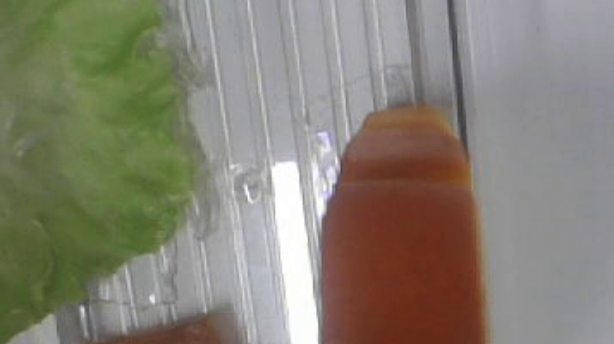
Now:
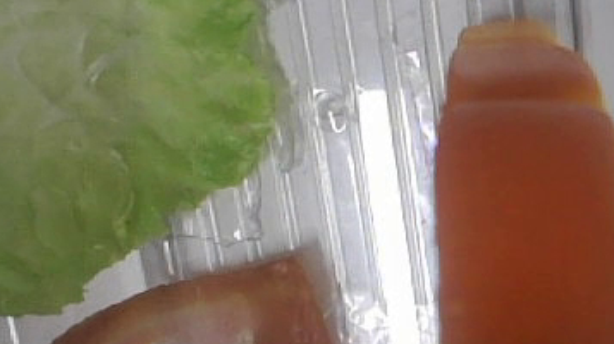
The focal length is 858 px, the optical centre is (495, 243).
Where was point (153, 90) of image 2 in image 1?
[77, 164]
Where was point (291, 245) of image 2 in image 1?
[204, 308]
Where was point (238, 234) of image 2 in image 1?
[153, 299]
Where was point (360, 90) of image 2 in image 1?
[274, 165]
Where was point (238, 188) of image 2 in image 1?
[154, 255]
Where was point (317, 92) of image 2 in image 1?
[233, 166]
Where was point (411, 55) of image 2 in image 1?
[322, 135]
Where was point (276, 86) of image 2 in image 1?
[194, 162]
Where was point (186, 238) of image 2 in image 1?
[102, 302]
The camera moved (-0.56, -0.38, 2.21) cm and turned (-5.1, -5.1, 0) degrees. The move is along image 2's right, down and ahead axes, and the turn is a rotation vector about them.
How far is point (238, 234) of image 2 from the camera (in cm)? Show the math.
In image 1: (153, 299)
Lens distortion: small
Without the rotation = (153, 299) rotated by (5.1, 5.1, 0) degrees = (239, 222)
Disparity in y = 222 − 234 = -12 px
Pixels from centre = 222 − 243 = -21 px
Depth = (focal length × move down − pixels from centre × move ahead) / disparity = (858 × (-0.38) − (-21) × 2.21) / (-12) = (-326.04 − (-46.41)) / (-12) = -279.63 / (-12) = 23.3 cm
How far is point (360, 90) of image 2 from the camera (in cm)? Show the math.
In image 1: (274, 165)
Lens distortion: small
Without the rotation = (274, 165) rotated by (5.1, 5.1, 0) degrees = (352, 89)
Disparity in x = 352 − 360 = -8 px, too small to triangulate
Estimated depth ≈ 21.3 cm
